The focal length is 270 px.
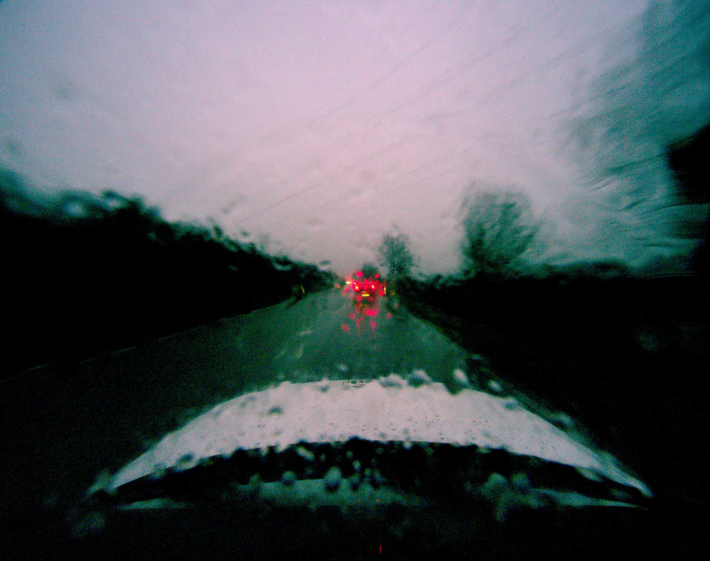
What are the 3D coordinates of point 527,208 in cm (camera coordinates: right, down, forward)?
(928, -383, 1472)

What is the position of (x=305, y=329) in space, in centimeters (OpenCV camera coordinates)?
(-171, 159, 837)

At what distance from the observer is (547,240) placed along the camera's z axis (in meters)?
14.6

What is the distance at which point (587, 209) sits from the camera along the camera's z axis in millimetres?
7937

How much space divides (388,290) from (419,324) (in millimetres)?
19707

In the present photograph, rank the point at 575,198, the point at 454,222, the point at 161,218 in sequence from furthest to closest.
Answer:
the point at 454,222 → the point at 161,218 → the point at 575,198

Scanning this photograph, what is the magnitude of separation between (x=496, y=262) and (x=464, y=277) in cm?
330

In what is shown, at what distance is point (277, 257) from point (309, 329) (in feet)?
99.1

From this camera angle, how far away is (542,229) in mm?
14781

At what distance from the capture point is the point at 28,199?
1073 cm

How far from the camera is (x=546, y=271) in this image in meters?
10.3

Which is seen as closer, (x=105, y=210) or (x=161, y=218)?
(x=105, y=210)

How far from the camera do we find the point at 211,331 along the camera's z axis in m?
8.63

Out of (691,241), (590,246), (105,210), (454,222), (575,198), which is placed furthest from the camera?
(454,222)

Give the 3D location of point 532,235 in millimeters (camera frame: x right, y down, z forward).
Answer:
(8865, -2176, 13680)

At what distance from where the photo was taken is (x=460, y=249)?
18.6 m

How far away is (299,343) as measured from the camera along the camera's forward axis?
273 inches

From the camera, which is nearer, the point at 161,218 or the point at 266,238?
the point at 161,218

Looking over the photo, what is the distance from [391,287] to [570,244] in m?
20.0

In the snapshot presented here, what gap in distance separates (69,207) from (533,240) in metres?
23.2

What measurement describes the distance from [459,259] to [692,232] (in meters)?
11.5

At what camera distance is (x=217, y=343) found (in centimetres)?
694
